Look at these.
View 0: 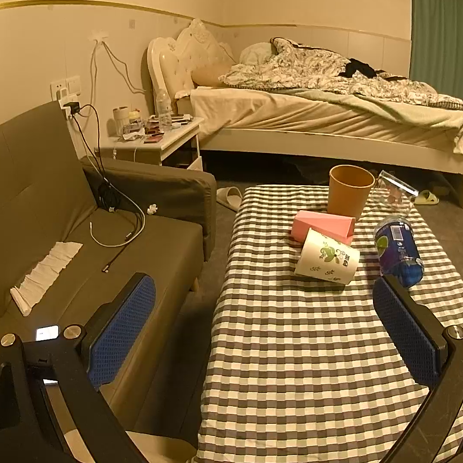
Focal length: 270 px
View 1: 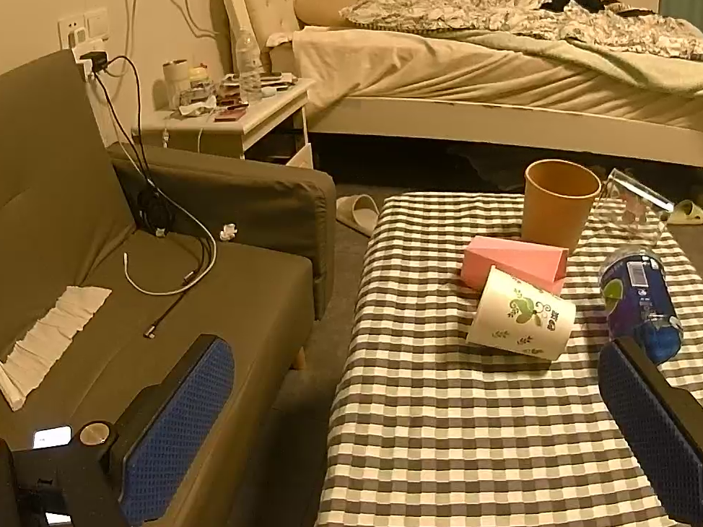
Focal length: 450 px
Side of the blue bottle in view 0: right.
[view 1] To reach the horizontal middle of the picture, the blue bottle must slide left.
